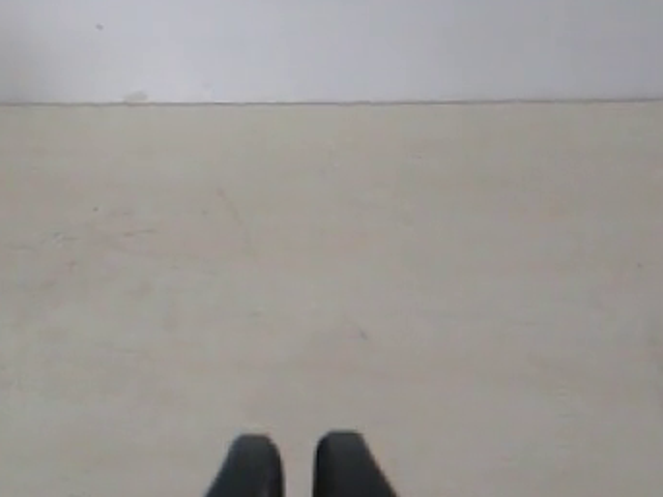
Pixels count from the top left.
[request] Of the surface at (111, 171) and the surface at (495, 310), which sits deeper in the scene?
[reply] The surface at (111, 171).
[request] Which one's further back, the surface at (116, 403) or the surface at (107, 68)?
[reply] The surface at (107, 68).
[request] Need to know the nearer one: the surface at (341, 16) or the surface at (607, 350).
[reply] The surface at (607, 350).
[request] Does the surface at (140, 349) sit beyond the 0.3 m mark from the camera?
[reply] Yes.
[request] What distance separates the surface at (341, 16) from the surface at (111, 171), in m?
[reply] Approximately 0.189 m.
